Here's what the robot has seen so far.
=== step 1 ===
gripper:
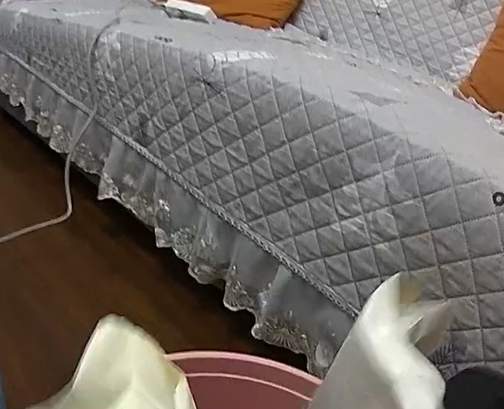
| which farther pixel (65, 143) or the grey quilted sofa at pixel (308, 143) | pixel (65, 143) |
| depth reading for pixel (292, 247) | 587 mm |
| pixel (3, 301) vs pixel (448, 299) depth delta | 238 mm |
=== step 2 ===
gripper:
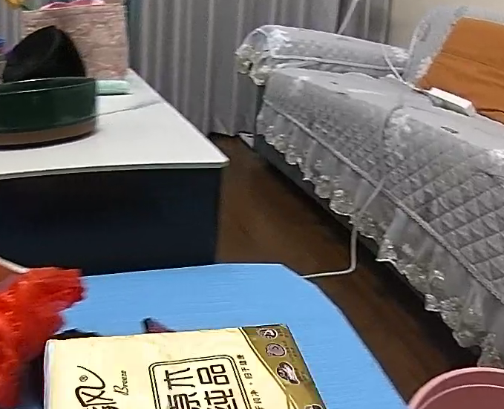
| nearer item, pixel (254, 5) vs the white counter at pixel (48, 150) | the white counter at pixel (48, 150) |
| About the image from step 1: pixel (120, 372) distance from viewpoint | 126 mm |
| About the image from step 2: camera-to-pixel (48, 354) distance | 108 mm |
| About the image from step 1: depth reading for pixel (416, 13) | 1077 mm |
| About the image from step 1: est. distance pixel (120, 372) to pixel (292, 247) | 470 mm |
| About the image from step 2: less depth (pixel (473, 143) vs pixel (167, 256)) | pixel (167, 256) |
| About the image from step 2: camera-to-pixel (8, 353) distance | 210 mm |
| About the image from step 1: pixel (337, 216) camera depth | 532 mm |
